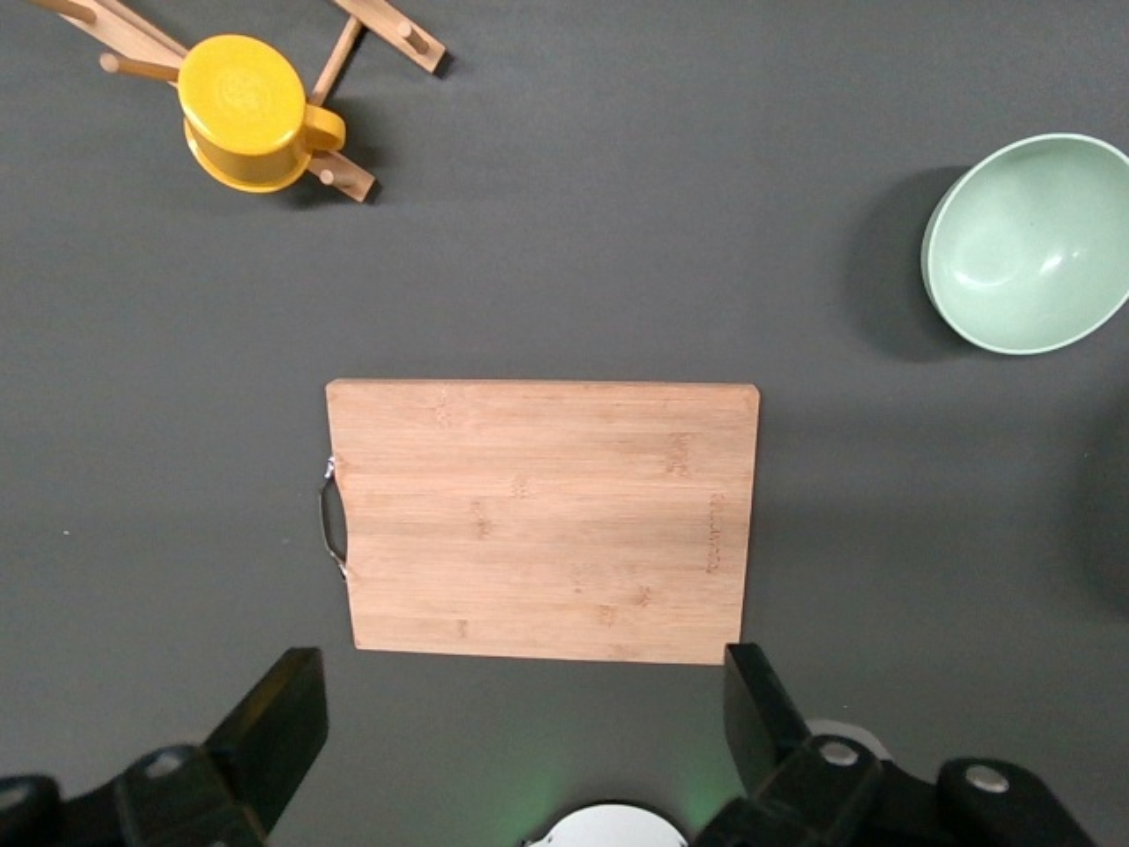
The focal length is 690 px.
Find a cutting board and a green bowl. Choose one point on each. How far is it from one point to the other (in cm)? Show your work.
Cutting board: pixel (544, 519), depth ≈ 54.6 cm
Green bowl: pixel (1032, 244), depth ≈ 46.3 cm
Offset across the image ≈ 39.1 cm
Depth offset = 54.6 − 46.3 = 8.3 cm
Distance = √(offset across the image² + depth offset²) = √(39.1² + 8.3²) = 40.0 cm
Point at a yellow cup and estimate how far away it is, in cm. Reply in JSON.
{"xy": [253, 115], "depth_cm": 38.7}
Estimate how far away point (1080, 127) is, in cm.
45.0
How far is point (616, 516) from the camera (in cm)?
54.1
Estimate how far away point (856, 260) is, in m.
0.48
